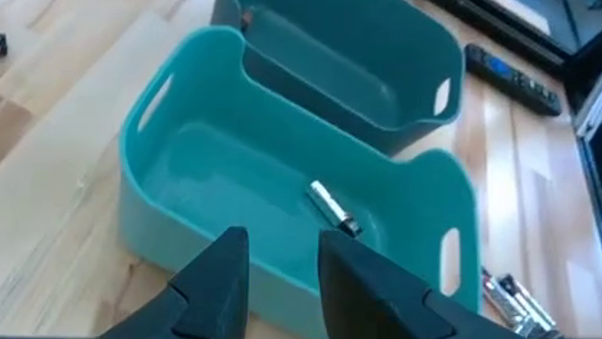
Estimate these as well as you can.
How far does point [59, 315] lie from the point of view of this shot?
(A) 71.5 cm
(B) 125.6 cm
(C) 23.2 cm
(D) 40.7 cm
(C)
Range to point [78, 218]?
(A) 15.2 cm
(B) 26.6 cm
(B)
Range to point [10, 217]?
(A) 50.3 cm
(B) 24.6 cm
(B)
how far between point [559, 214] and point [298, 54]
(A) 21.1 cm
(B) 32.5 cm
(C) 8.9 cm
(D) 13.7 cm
(B)
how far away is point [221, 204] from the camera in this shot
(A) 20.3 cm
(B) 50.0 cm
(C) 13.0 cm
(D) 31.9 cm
(D)
